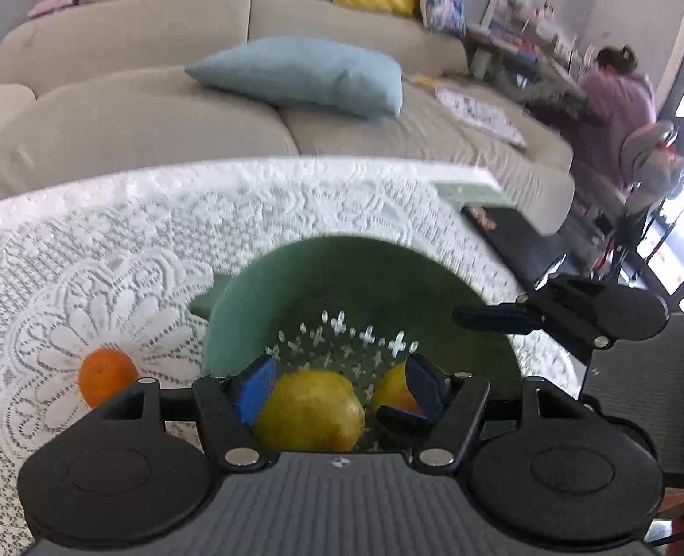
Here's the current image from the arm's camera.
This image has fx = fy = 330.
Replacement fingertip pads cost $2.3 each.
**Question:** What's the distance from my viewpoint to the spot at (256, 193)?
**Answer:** The camera sees the spot at (256, 193) at a depth of 387mm.

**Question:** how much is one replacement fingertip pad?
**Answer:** $2.3 each

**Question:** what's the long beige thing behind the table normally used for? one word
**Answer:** Sitting

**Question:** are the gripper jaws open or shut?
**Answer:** The jaws are open, with a gap between the blue tips.

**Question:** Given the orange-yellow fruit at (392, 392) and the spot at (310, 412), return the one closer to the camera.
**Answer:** Of the orange-yellow fruit at (392, 392) and the spot at (310, 412), the camera is closer to the spot at (310, 412).

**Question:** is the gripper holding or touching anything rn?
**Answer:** It looks to be closing on a yellowish fruit in the green bowl, though a firm grip isn't clear.

